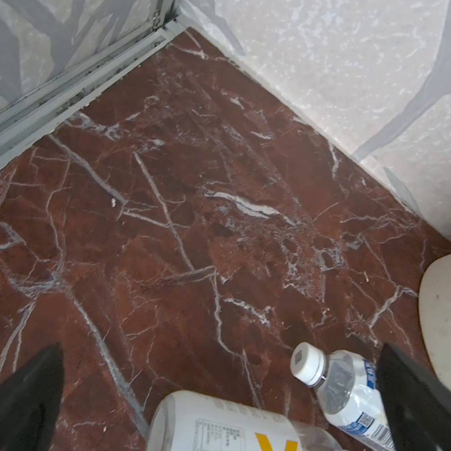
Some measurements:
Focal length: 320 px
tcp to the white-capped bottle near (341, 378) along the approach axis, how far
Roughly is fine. Approximately 5 in.
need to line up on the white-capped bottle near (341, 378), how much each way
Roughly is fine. 5 in to the right; 8 in down.
